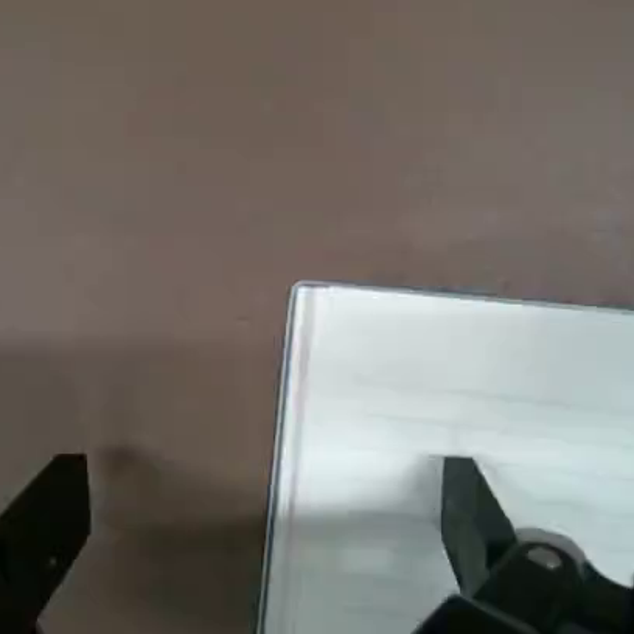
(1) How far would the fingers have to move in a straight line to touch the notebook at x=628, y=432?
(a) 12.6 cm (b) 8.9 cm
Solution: (b) 8.9 cm
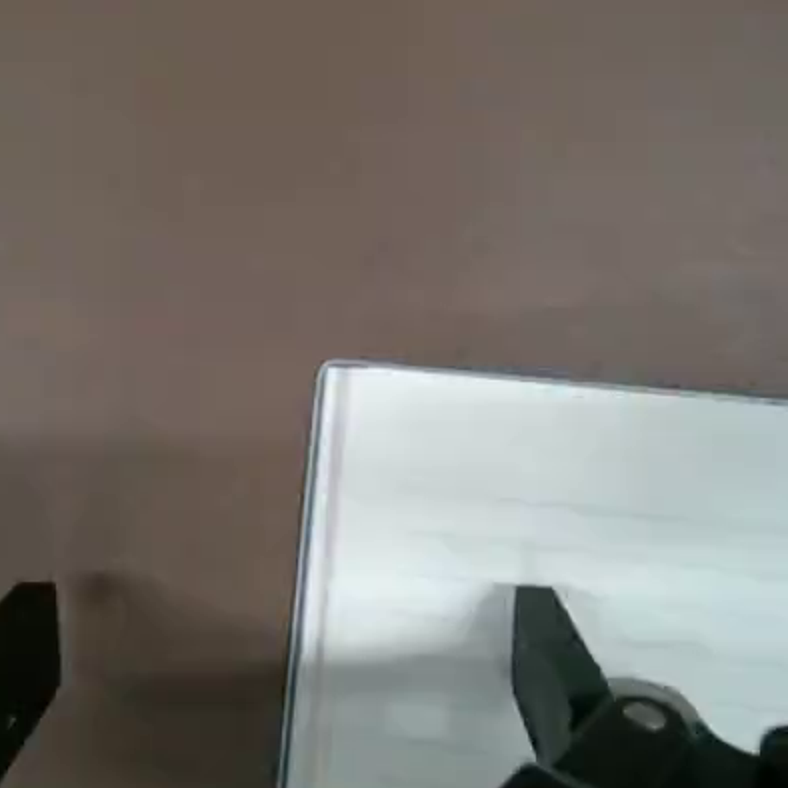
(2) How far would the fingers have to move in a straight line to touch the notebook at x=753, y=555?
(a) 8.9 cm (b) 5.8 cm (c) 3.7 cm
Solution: (a) 8.9 cm
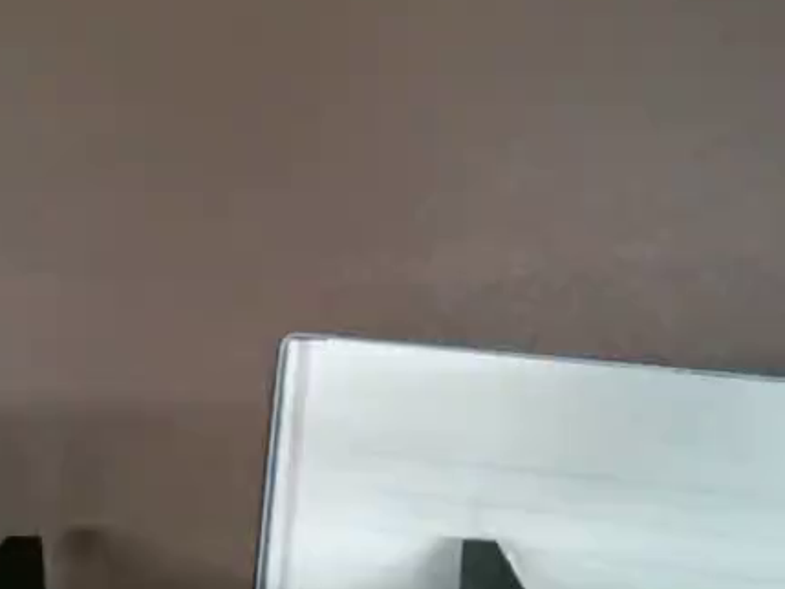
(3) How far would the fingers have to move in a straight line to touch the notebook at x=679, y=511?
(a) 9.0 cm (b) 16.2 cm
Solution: (a) 9.0 cm
